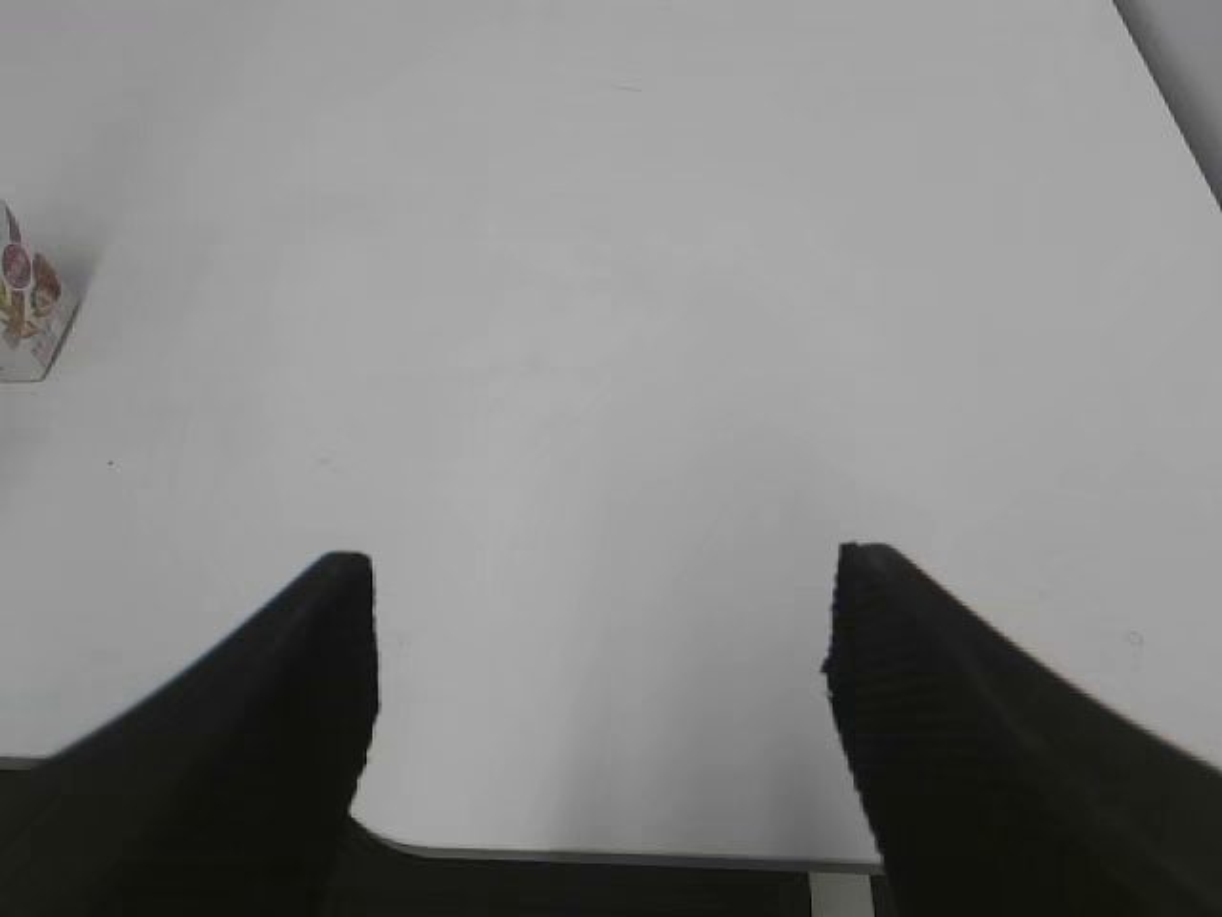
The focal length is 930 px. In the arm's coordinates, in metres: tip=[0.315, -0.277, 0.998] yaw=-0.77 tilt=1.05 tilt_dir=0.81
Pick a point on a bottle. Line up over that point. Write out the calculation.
Bottle: pixel (31, 312)
Spot straight below the gripper: (612, 910)
Error right in the picture: about -0.245 m
Error up in the picture: about 0.231 m
Picture right, in the arm's axes = (cos(yaw), sin(yaw)) = (cos(-0.77), sin(-0.77)) = (0.718, -0.696)
Picture up, in the arm's axes = (-sin(yaw), cos(yaw)) = (0.696, 0.718)
Move = error right * picture right + error up * picture up = -0.245 * (0.718, -0.696) + 0.231 * (0.696, 0.718) = (-0.015, 0.336) m
Goal = tip + move = (0.315, -0.277) + (-0.015, 0.336) = (0.300, 0.059) m
Distance to move = sqrt((-0.015)^2 + 0.336^2) = 0.336 m
Lined up already (within 0.02 m)? 0.336 >= 0.02, so no
